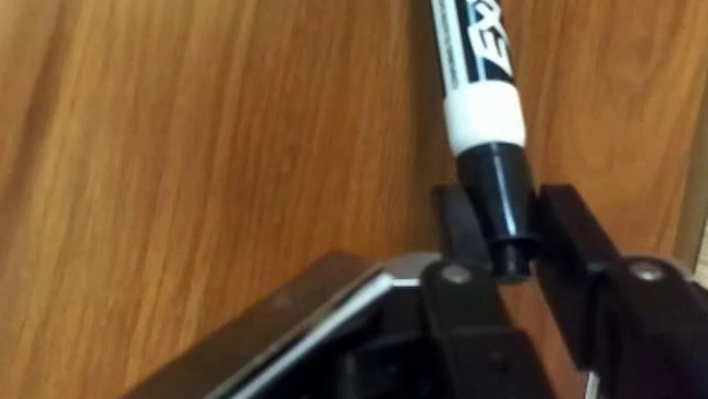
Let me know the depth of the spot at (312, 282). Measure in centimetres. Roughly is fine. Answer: 13cm
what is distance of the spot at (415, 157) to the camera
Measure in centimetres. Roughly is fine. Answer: 22cm
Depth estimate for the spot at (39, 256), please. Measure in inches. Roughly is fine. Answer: 8in
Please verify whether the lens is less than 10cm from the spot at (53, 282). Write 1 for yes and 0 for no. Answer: 0
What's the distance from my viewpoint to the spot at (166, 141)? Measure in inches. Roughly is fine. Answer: 8in
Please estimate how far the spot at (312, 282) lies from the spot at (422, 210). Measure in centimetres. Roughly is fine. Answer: 10cm
